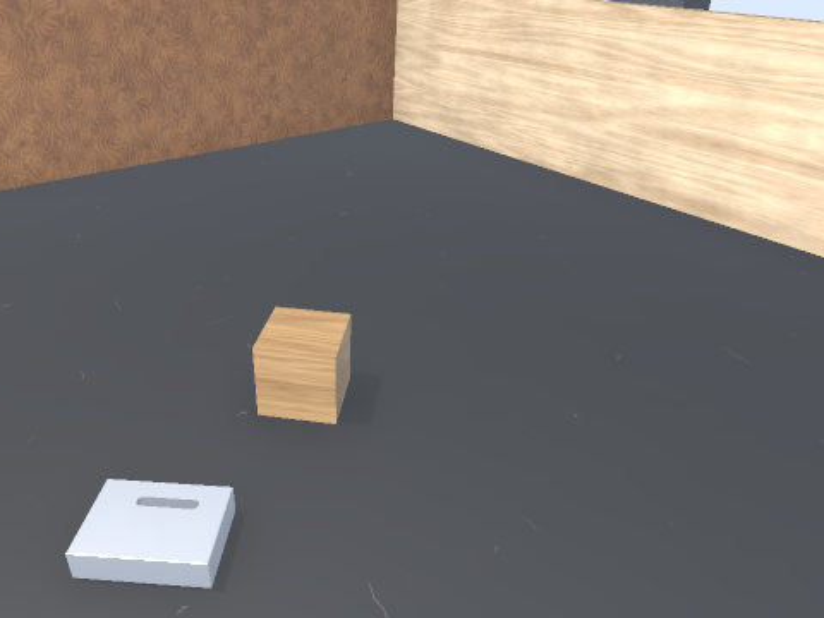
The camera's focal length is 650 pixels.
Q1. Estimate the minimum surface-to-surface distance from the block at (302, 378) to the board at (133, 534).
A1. Approx. 8.1 cm.

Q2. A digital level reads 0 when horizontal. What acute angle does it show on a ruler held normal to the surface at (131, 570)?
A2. Approx. 0°.

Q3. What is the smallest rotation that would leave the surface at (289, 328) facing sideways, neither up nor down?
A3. Approx. 90°.

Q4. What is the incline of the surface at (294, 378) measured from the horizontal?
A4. Approx. 90°.

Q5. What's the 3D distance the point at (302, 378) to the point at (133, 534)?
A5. Approx. 13.4 cm.

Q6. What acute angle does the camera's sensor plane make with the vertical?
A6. Approx. 30°.

